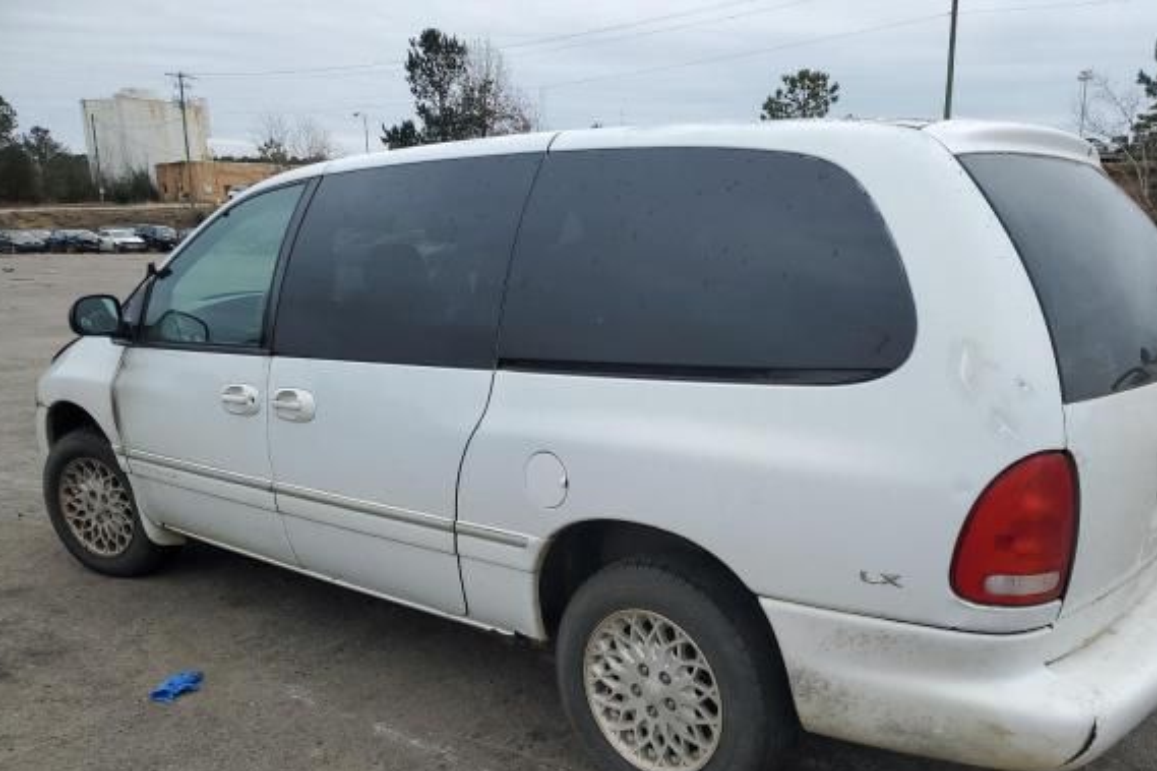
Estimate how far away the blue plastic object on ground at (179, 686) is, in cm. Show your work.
Opposite edges: (149, 697), (203, 674)
Real size ≈ 21.2 cm
Size in pixels = √((203 − 149)² + (697 − 674)²) = 59 px
Focal length ≈ 1040 px
Depth = focal length × real size ÷ size in pixels = 1040 × 21.2 ÷ 59 = 373.7 cm
